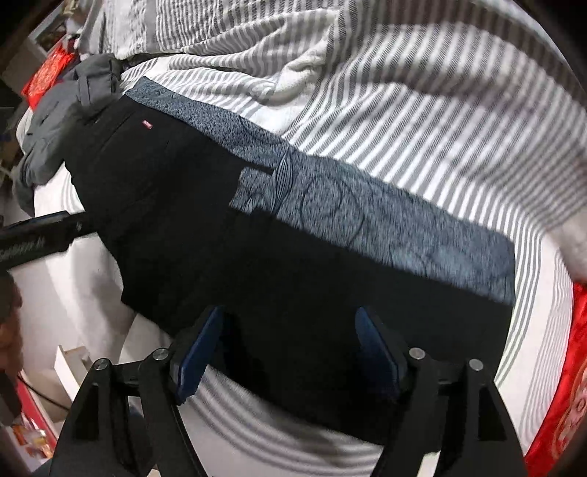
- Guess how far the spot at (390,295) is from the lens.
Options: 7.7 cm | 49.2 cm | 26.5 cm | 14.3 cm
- 14.3 cm
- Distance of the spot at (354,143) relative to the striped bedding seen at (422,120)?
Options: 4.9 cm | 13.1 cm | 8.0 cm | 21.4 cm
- 8.0 cm
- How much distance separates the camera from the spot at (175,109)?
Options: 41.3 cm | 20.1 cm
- 20.1 cm
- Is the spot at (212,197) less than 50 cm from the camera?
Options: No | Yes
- Yes
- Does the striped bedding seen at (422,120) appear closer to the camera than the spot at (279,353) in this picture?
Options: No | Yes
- No
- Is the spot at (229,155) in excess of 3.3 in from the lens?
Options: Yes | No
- Yes
